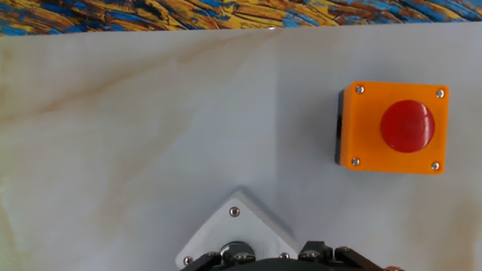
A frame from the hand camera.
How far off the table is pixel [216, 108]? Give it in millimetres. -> 0
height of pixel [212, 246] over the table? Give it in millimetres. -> 74
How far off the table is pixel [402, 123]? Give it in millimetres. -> 85
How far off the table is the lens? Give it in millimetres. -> 376
